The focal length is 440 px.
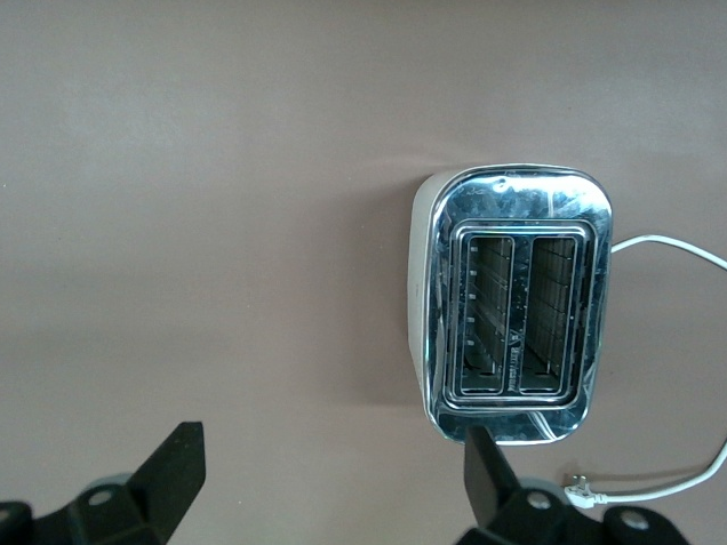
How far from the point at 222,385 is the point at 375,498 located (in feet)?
0.868

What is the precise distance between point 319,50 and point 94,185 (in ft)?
1.015

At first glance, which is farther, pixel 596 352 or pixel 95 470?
pixel 95 470

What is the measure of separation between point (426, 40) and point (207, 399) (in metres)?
0.517

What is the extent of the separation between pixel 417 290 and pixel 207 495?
440 millimetres

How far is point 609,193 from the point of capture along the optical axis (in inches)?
20.64

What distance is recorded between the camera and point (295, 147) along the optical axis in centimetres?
51.6

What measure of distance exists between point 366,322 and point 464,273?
21.9 centimetres

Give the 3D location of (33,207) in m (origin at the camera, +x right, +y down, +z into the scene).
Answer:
(-0.397, -0.079, 0.532)

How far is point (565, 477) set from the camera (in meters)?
0.604

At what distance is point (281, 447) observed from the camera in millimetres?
597

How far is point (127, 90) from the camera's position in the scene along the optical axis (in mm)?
504

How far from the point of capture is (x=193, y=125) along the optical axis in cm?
51.1

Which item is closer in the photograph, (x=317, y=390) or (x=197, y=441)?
(x=197, y=441)

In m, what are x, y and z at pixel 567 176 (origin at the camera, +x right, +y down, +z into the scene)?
(0.162, -0.076, 0.349)

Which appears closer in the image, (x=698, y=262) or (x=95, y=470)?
(x=698, y=262)

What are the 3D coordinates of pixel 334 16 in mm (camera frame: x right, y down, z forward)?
(-32, -283, 487)

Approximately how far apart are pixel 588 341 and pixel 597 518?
35.9 cm

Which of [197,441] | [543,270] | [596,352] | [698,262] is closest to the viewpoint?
[197,441]

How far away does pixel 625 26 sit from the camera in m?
0.487

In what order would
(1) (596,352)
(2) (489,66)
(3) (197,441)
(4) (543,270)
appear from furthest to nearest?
(2) (489,66), (4) (543,270), (1) (596,352), (3) (197,441)

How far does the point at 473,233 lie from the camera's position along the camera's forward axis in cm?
35.6

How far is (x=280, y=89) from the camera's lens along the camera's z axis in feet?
1.649
